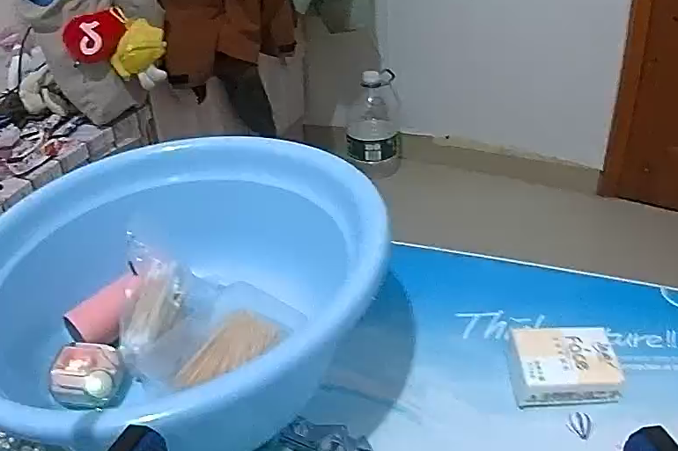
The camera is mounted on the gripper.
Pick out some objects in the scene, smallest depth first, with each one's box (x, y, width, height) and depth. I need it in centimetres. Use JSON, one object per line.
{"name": "small round container", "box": [49, 343, 77, 66], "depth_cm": 27.0}
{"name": "small yellow box", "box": [507, 327, 116, 81], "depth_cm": 29.3}
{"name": "pink cylinder", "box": [64, 270, 73, 75], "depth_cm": 31.1}
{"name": "clear plastic water jug", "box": [345, 69, 57, 109], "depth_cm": 160.6}

